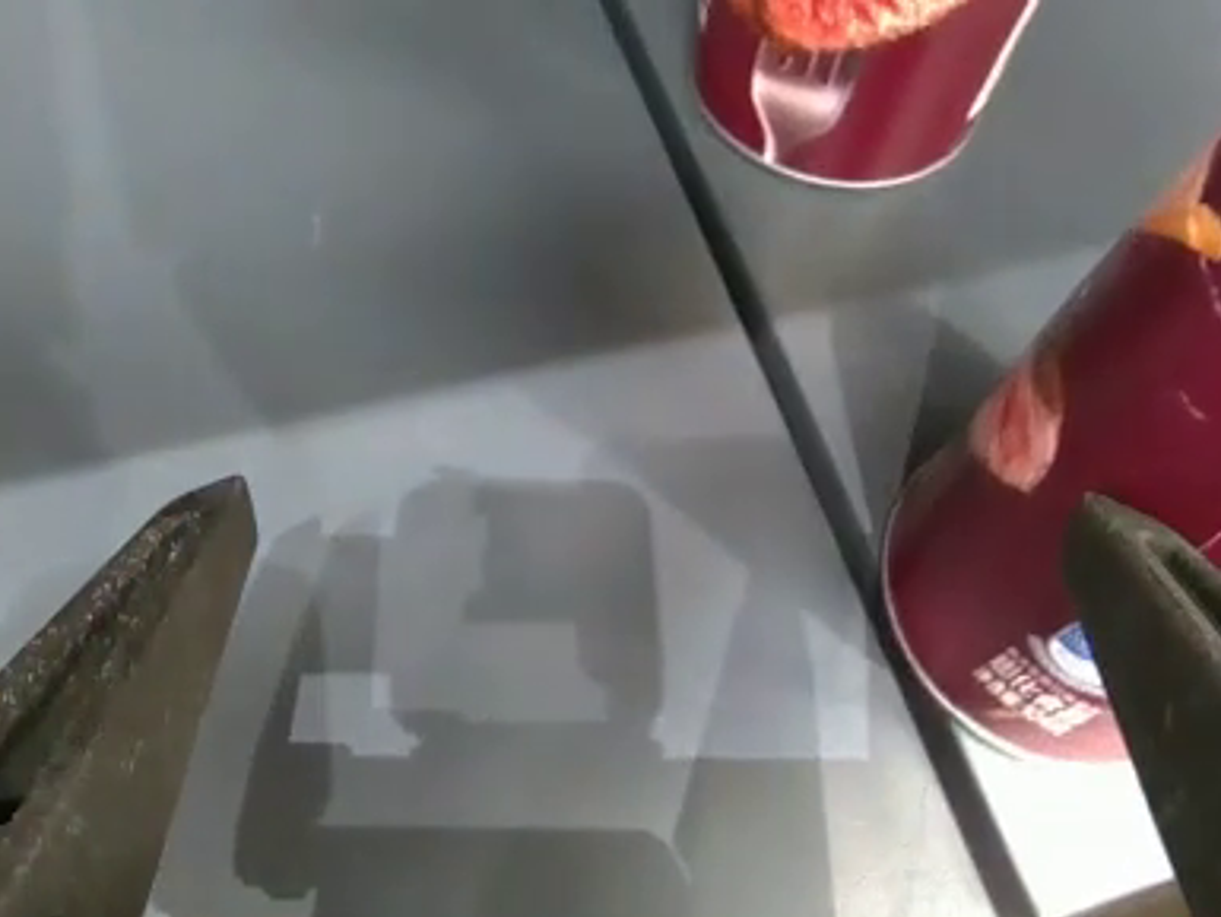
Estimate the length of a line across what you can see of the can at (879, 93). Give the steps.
Actual size ≈ 5.9 cm
Edge pixels: (699, 93), (991, 93)
Size in pixels = 991 − 699 = 292 px
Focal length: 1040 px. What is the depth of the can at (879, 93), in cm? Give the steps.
Distance from the camera = focal length × actual size / size in pixels = 1040 × 5.9 / 292 = 21.0 cm
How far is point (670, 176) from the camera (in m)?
0.222
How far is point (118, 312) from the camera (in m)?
0.199
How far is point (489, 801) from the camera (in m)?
0.176
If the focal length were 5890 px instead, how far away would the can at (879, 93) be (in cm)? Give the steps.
Distance from the camera = focal length × actual size / size in pixels = 5890 × 5.9 / 292 = 119.0 cm
